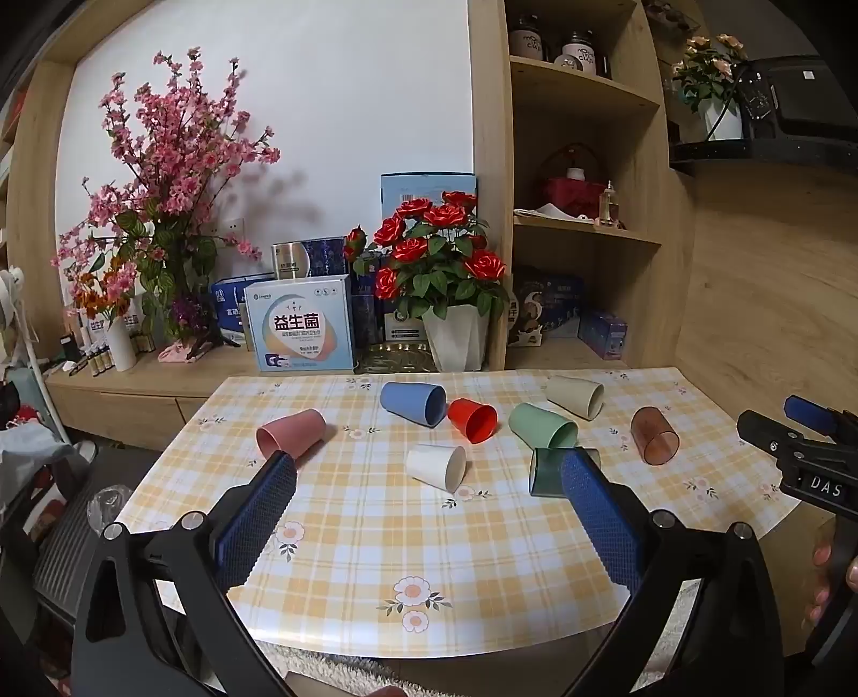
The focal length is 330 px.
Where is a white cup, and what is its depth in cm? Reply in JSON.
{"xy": [439, 465], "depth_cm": 40.7}
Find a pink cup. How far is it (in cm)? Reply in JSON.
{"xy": [293, 434], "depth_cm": 45.8}
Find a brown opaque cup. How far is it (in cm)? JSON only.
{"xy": [657, 441], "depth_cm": 43.8}
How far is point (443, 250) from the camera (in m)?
0.61
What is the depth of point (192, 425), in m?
0.54
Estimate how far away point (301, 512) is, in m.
0.39
